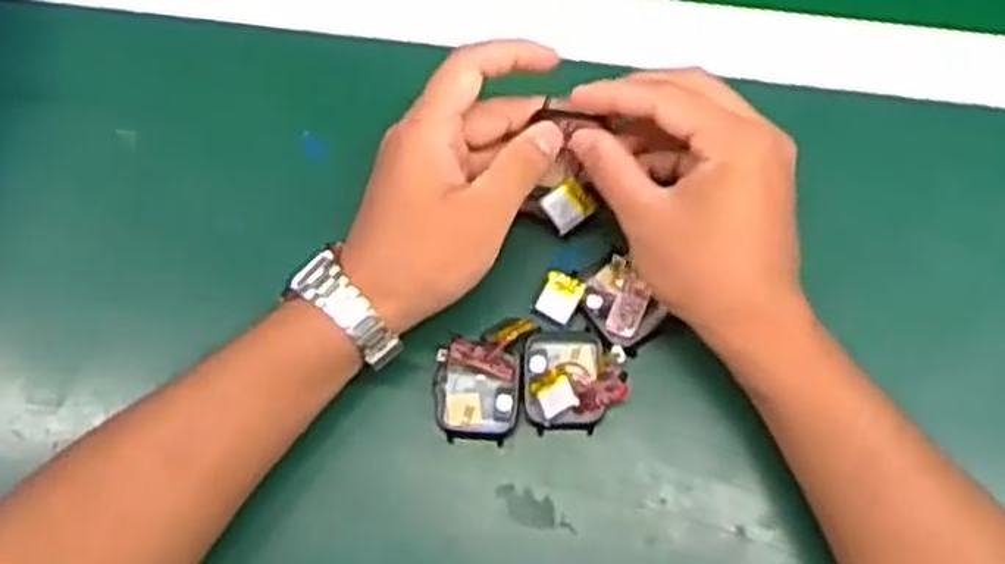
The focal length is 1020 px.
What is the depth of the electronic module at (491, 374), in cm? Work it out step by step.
Opposite edges: (500, 322), (500, 446)
Physical size ≈ 5.7 cm
Size in the image = 446 - 322 = 124 px
Distance from the camera = focal length * physical size / size in the image = 1020 * 5.7 / 124 = 46.9 cm
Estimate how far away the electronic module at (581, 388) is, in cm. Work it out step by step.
Opposite edges: (521, 382), (628, 382)
Physical size ≈ 4.8 cm
Size in the image = 628 - 521 = 107 px
Distance from the camera = focal length * physical size / size in the image = 1020 * 4.8 / 107 = 45.8 cm
